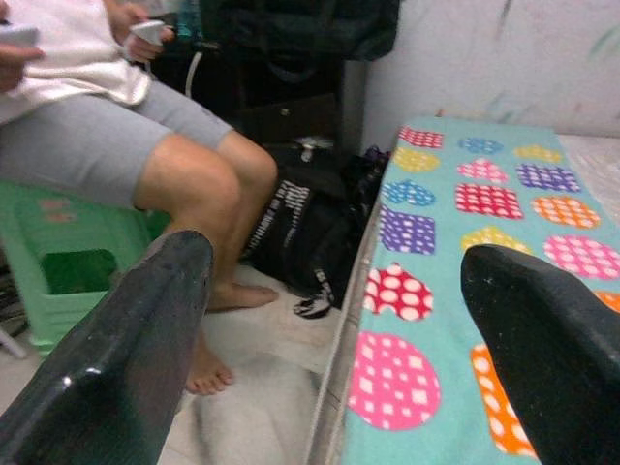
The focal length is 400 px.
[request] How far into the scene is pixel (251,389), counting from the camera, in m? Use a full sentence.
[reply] From the lens, pixel (251,389) is about 0.948 m away.
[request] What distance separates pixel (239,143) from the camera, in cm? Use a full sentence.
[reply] The z-distance from the camera to pixel (239,143) is 85.9 cm.
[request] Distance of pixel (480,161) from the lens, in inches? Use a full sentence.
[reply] The range from the camera to pixel (480,161) is 41.5 in.
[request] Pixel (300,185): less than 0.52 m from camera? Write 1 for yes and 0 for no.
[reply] 0
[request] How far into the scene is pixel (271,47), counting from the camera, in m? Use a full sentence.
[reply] From the viewpoint of this photo, pixel (271,47) is 1.018 m away.
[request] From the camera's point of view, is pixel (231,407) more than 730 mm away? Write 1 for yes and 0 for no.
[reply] 1
